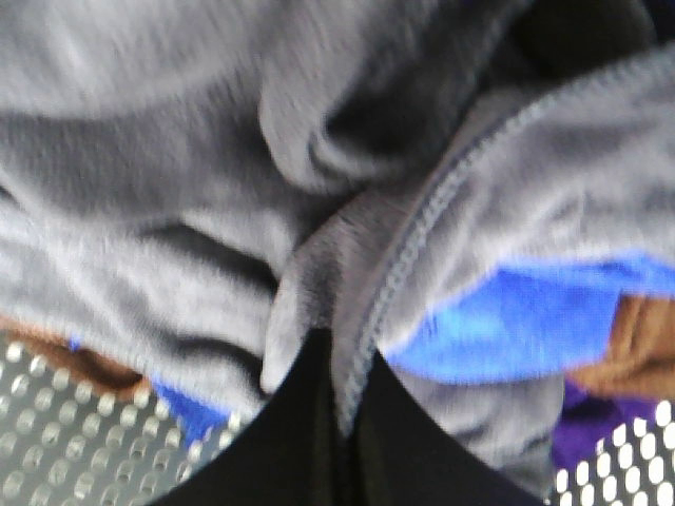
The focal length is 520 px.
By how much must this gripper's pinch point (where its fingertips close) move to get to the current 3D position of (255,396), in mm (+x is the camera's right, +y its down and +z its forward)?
(-30, 31, 74)

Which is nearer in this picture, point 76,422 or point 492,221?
point 492,221

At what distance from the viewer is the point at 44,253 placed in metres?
0.185

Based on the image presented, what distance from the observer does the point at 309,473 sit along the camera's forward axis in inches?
2.55

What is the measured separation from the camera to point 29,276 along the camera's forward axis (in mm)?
192

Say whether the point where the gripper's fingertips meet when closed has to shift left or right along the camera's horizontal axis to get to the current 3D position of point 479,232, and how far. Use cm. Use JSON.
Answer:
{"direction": "right", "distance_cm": 3.9}

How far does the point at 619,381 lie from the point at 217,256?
0.145 meters

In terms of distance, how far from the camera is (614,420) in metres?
0.218

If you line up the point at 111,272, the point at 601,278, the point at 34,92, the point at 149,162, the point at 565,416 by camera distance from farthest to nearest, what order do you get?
the point at 565,416 → the point at 111,272 → the point at 601,278 → the point at 149,162 → the point at 34,92

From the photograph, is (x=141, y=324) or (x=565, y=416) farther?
(x=565, y=416)

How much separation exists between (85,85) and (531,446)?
191 mm

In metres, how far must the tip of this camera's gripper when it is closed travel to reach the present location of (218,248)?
0.061

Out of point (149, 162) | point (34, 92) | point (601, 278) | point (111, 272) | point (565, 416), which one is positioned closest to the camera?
point (34, 92)

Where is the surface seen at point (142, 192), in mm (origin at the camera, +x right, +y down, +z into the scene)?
(-46, -9, 125)

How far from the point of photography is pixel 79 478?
0.630 feet

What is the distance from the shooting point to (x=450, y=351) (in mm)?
178

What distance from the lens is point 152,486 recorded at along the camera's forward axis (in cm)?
20.3

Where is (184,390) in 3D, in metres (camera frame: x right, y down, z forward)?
(-0.063, 0.067, 0.217)

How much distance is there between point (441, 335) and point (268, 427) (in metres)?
0.109

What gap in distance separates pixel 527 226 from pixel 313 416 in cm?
8.2

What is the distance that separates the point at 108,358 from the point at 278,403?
0.161 meters

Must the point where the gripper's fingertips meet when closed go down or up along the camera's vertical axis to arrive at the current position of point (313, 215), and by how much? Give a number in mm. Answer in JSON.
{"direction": "up", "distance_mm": 36}

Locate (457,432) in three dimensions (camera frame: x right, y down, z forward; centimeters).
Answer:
(4.5, 7.5, 19.5)

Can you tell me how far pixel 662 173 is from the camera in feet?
0.413

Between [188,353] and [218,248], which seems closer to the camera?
[218,248]

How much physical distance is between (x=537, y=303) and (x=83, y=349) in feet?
0.583

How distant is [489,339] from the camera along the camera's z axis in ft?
0.564
